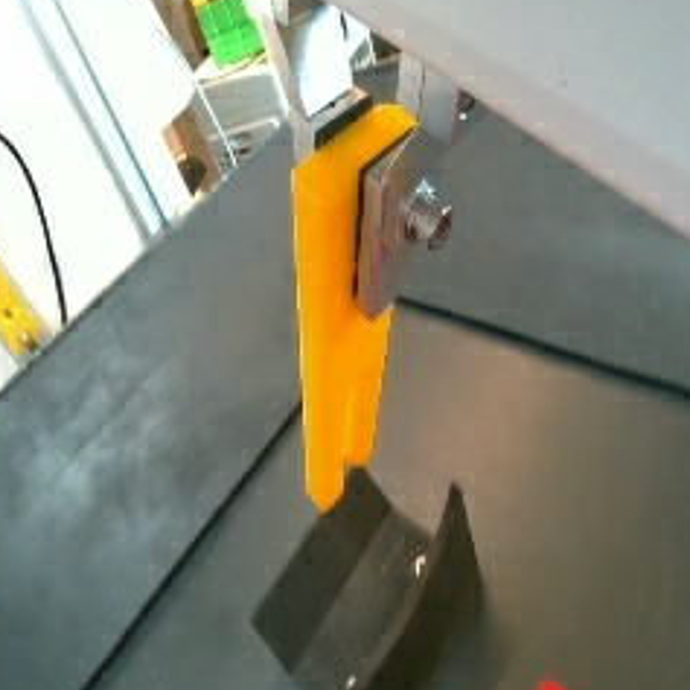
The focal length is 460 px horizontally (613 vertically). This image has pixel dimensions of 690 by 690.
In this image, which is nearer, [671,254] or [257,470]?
[671,254]

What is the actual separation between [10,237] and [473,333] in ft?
1.62

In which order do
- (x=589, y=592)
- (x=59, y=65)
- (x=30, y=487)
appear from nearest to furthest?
1. (x=589, y=592)
2. (x=30, y=487)
3. (x=59, y=65)

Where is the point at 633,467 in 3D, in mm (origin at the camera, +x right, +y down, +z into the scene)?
(201, 64, 322)

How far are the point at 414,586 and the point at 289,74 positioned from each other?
221 mm

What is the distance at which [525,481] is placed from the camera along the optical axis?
1.128 feet

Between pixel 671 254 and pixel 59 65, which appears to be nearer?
pixel 671 254

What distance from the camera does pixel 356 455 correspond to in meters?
0.23

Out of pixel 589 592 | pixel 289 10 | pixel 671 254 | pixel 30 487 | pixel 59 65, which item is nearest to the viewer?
pixel 289 10

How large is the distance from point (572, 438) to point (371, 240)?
28.7cm

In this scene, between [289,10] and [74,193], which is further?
[74,193]

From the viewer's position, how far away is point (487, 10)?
6.9 cm

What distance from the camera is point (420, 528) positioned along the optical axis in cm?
34.3

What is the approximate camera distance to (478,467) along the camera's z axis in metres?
0.36

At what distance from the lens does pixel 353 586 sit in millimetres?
333

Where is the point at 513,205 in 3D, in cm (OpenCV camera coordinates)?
(15.8, -9.8, 43.5)

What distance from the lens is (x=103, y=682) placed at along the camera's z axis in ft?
1.20

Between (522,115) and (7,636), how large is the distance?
464 mm

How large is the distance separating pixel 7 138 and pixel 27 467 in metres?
0.26

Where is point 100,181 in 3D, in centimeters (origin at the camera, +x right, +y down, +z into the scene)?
(-28.5, -14.3, 52.0)

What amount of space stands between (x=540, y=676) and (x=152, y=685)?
286 mm

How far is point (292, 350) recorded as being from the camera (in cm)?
48.9

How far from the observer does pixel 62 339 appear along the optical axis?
0.43 metres
